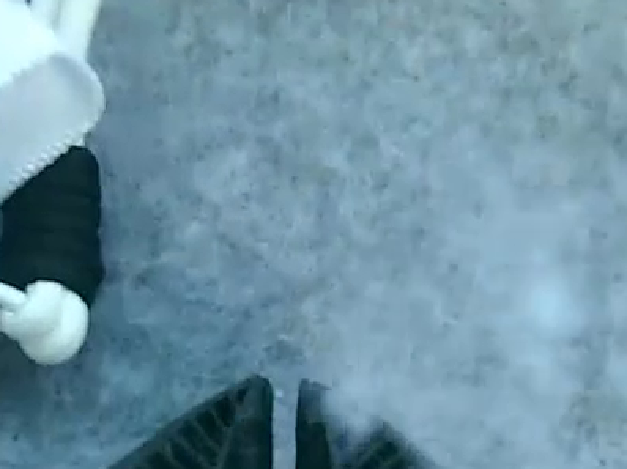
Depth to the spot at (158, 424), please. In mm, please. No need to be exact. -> 138 mm.
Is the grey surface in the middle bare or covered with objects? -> The grey surface in the middle is bare.
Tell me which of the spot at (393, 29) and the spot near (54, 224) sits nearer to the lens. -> The spot near (54, 224).
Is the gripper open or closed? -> Nearly closed, with a narrow gap
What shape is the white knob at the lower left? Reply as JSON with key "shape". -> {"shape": "rounded"}
